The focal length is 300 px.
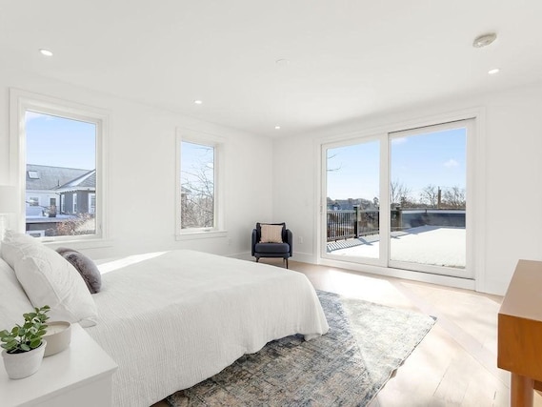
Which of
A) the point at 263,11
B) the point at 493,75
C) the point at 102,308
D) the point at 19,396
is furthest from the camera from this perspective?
the point at 493,75

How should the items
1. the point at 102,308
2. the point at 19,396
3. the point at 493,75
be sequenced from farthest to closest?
the point at 493,75 → the point at 102,308 → the point at 19,396

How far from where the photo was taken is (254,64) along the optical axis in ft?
9.74

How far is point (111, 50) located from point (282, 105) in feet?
7.25

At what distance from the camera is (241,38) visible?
8.24 ft

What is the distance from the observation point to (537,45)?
107 inches

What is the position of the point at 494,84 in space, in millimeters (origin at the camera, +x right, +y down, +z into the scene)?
(2586, -1380, 3565)

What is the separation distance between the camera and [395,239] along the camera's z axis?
474 cm

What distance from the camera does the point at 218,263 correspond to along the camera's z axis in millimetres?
2672

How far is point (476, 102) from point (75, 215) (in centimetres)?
531

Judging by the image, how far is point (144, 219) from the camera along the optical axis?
4125mm

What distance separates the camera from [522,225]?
3638mm

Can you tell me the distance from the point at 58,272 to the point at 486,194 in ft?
14.7

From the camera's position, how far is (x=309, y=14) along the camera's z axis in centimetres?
222

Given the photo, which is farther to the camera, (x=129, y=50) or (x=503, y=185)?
(x=503, y=185)

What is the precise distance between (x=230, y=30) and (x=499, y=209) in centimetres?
373

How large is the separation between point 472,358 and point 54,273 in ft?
8.85

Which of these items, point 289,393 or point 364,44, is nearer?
point 289,393

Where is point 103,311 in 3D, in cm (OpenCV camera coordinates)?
(-88, 56, 152)

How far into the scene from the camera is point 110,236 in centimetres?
377

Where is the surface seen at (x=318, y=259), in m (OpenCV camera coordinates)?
(0.87, 1.04, 5.54)

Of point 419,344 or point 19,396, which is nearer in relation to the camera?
point 19,396

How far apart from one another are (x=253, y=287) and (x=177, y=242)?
2.81 metres
